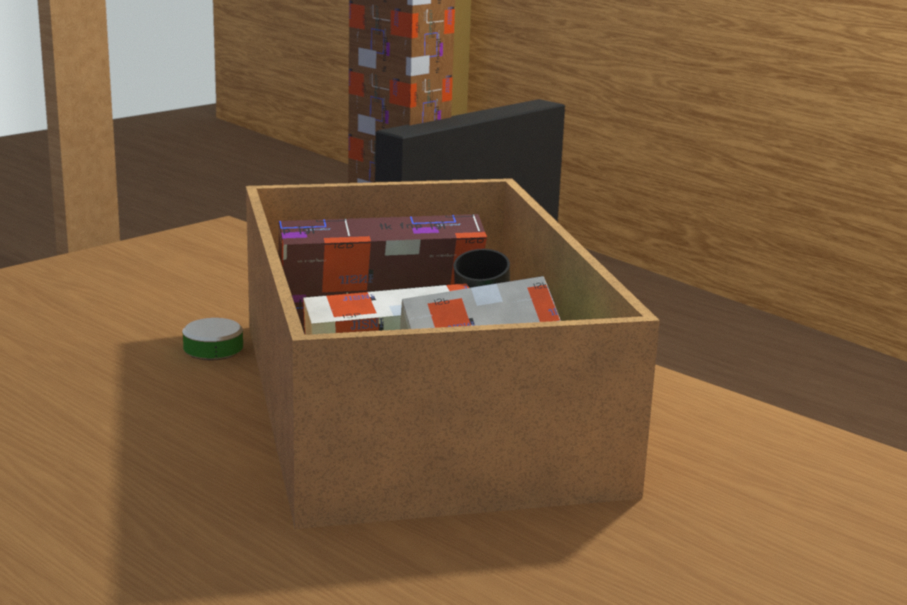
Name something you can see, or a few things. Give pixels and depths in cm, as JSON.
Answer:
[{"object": "can", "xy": [212, 338], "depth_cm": 180.0}]

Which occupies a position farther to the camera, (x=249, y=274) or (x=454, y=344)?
(x=249, y=274)

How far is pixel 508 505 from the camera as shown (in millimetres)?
1440

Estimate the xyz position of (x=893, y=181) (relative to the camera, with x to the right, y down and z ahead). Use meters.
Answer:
(1.300, -0.357, 3.792)

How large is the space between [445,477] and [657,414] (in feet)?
1.310

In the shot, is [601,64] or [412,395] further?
[601,64]

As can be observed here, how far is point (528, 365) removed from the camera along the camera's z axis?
54.52 inches

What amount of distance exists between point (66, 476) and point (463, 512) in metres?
0.462

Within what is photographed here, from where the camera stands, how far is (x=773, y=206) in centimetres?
413.9

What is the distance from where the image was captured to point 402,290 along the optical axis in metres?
1.605

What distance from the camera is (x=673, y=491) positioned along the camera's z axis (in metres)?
1.497

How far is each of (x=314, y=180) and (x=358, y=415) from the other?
4338 mm

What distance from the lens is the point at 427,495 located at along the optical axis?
1412 mm

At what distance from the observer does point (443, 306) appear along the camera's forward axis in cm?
148.1

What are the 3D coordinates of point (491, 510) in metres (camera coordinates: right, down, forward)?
(0.042, 0.233, 1.437)

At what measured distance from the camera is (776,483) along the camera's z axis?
59.99 inches

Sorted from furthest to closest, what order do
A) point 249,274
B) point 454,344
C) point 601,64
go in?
point 601,64 → point 249,274 → point 454,344

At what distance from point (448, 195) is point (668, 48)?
103.14 inches
